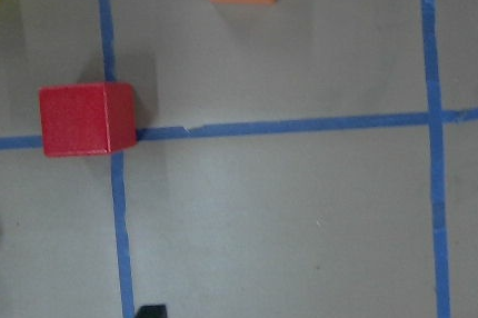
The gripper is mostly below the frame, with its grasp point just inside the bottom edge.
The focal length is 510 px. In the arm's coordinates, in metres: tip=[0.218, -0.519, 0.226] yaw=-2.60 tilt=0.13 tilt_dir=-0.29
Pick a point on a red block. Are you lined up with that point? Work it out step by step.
Red block: at (87, 118)
Where the gripper would land: (327, 203)
Gap right in the picture ≈ -0.163 m
Gap up in the picture ≈ 0.067 m
Picture right, in the arm's axes = (cos(yaw), sin(yaw)) = (cos(-2.60), sin(-2.60)) = (-0.857, -0.516)
Picture up, in the arm's axes = (-sin(yaw), cos(yaw)) = (0.516, -0.857)
Move = gap right × picture right + gap up × picture up = -0.163 × (-0.857, -0.516) + 0.067 × (0.516, -0.857) = (0.174, 0.027) m
Target = tip + move = (0.218, -0.519) + (0.174, 0.027) = (0.392, -0.492) m
Length of the move = √(0.174² + 0.027²) = 0.176 m
Lined up (within 0.02 m)? 0.176 ≥ 0.02, so no
